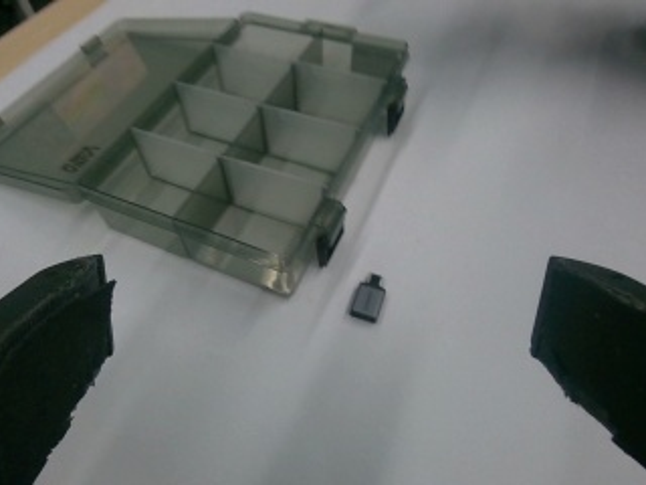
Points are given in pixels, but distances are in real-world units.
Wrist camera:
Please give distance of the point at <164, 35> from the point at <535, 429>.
approx. 0.390 meters
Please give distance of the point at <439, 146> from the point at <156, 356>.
approx. 0.224 meters
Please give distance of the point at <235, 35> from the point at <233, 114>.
approx. 0.091 meters
